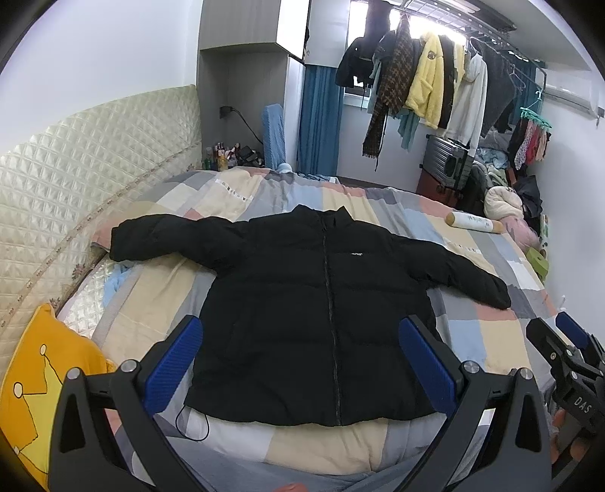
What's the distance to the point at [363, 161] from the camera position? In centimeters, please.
233.3 cm

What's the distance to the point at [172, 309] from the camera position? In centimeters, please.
49.3 cm

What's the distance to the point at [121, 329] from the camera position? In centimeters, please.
41.9 cm

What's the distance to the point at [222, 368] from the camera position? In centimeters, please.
36.1 cm

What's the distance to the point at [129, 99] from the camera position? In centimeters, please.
57.3 cm

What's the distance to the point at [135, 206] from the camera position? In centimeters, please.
68.6 cm

